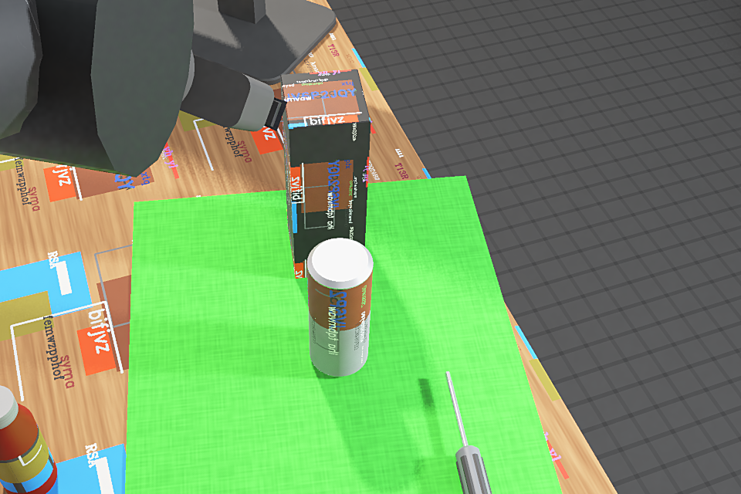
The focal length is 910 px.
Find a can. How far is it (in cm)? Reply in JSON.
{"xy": [339, 306], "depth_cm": 73.3}
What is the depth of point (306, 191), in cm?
79.8
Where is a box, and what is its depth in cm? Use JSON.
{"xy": [324, 160], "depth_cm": 77.4}
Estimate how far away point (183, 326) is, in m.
0.845
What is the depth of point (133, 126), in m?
0.326
